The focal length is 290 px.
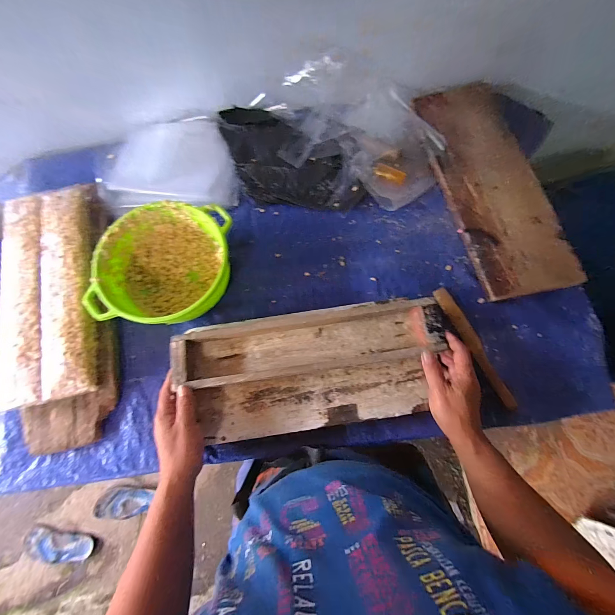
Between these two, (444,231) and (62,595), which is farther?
(62,595)

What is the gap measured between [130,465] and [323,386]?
32.9cm

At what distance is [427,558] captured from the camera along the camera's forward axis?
231mm

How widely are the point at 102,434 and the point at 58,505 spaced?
48.94 inches

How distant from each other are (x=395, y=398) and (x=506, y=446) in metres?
1.090

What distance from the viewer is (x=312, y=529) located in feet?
0.950

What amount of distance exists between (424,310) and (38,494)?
1.751 metres

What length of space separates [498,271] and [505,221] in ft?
0.362

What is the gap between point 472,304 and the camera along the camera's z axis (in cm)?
53.5

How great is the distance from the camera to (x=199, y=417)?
452mm

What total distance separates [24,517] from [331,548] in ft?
5.507

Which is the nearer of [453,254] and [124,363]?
[124,363]

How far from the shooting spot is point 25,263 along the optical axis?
1.610 ft

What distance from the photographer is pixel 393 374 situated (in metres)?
0.475

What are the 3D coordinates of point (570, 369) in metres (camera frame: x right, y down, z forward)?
(0.441, 0.104, 0.487)

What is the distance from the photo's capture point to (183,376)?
0.446 metres

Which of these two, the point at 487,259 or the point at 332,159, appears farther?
the point at 332,159

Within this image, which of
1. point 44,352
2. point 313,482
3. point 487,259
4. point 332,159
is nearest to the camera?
point 313,482

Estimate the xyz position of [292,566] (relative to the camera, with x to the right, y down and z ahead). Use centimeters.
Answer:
(-1.3, 22.2, 24.9)

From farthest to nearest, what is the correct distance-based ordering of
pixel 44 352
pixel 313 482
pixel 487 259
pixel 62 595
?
pixel 62 595 > pixel 487 259 > pixel 44 352 > pixel 313 482

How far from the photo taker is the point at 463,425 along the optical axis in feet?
1.267

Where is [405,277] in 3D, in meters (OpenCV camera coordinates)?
(0.184, -0.057, 0.547)

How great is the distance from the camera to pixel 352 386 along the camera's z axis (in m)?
0.468
